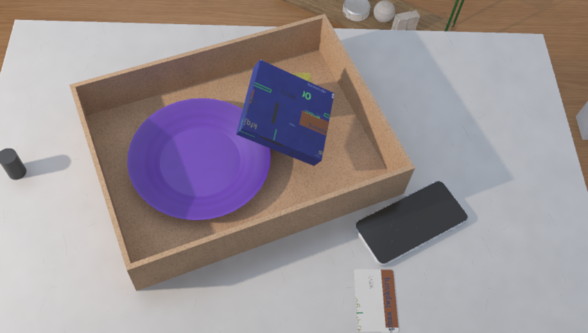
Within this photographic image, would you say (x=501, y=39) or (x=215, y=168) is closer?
(x=215, y=168)

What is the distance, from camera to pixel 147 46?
3.426 ft

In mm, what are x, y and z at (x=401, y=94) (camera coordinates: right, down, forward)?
(173, -115, 1025)

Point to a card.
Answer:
(376, 301)

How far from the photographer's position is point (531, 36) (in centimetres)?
110.5

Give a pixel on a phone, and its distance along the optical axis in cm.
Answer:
[410, 223], 90.0 cm

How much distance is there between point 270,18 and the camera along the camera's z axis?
2.03m

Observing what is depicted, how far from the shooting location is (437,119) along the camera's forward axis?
1.00 metres

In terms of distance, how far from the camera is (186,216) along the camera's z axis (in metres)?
0.87

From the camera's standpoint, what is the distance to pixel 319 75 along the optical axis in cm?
103.0

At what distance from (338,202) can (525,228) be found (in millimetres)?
281

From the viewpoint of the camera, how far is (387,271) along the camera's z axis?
0.87 meters

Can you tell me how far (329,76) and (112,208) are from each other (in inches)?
16.25

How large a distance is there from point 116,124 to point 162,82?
0.309 feet

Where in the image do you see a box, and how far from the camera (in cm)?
(286, 113), 88.3 cm

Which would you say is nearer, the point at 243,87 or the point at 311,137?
the point at 311,137

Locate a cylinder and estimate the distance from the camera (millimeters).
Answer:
(12,164), 874 millimeters

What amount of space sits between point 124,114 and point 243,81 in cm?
19.1

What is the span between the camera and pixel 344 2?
2.01m

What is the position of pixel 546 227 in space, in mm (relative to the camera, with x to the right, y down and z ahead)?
(364, 88, 919)

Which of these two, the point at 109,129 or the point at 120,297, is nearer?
the point at 120,297
